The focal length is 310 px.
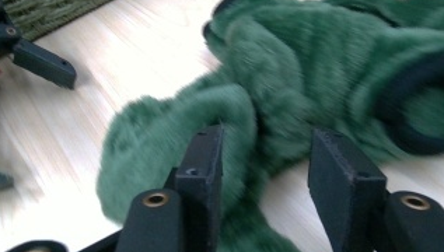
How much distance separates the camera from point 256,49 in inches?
5.50

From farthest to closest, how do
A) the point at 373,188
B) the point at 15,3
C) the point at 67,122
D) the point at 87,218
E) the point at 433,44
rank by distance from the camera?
the point at 15,3
the point at 67,122
the point at 87,218
the point at 433,44
the point at 373,188

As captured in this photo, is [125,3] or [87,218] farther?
[125,3]

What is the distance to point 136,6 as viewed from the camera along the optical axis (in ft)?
0.932

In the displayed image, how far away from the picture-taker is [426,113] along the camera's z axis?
145mm

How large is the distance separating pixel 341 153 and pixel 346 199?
1.4cm

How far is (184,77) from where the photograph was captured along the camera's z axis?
22.2cm

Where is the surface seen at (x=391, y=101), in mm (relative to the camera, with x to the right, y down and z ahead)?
(79, -11, 138)

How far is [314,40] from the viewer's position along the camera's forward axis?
0.502 feet

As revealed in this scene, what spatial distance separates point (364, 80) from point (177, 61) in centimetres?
13.9

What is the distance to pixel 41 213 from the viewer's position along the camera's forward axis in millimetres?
182

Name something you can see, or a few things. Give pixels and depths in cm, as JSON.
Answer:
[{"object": "garment", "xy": [332, 77], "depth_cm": 14.9}]

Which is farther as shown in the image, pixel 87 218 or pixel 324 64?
pixel 87 218

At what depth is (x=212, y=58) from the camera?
0.748 feet

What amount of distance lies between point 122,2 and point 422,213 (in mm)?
302

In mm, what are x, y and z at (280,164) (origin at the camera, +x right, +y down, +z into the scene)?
(33, 22, 169)

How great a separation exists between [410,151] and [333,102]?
47mm

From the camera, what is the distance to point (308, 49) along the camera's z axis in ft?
0.506
